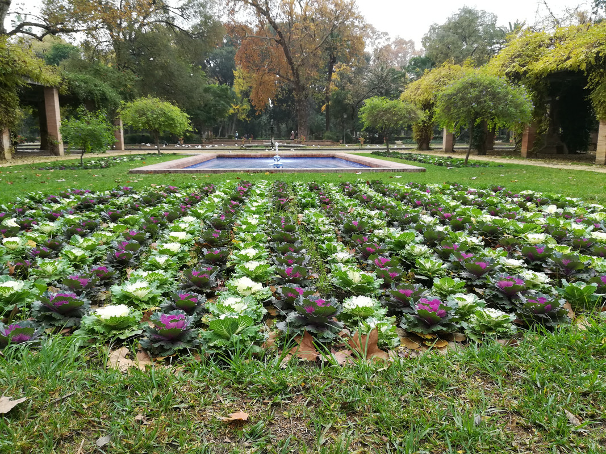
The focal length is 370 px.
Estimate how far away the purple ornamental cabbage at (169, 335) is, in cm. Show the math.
Edge pixels: (139, 341), (198, 341)
Real span: about 27.2 cm
Span in the image = 198 - 139 = 59 px
Distance from the camera = focal length * real span / span in the image = 370 * 27.2 / 59 = 170.6 cm
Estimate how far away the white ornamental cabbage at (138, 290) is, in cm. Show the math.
Edge pixels: (126, 282), (148, 293)
Real span: about 13.8 cm
Span in the image = sqrt((148 - 126)^2 + (293 - 282)^2) = 25 px
Distance from the camera = focal length * real span / span in the image = 370 * 13.8 / 25 = 204.2 cm
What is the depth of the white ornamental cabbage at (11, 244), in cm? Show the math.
Edge pixels: (2, 243), (24, 241)
Real span: about 17.2 cm
Span in the image = sqrt((24 - 2)^2 + (243 - 241)^2) = 22 px
Distance from the camera = focal length * real span / span in the image = 370 * 17.2 / 22 = 289.3 cm
